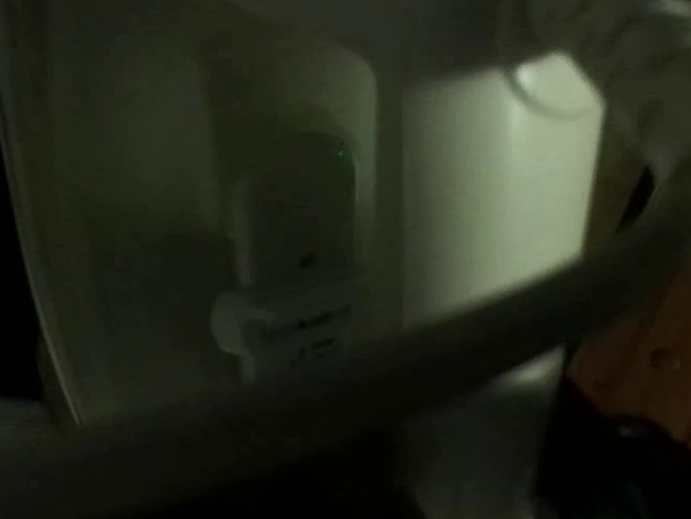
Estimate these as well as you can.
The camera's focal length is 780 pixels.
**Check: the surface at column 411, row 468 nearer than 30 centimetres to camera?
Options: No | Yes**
Yes

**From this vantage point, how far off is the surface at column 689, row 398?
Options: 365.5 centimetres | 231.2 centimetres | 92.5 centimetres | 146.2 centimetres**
146.2 centimetres

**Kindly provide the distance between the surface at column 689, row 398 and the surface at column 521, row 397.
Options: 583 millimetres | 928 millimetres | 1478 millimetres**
1478 millimetres

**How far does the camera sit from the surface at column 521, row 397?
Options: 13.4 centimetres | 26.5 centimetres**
13.4 centimetres

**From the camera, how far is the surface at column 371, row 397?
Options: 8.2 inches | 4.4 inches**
4.4 inches

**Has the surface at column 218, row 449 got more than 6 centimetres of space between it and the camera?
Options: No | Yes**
Yes

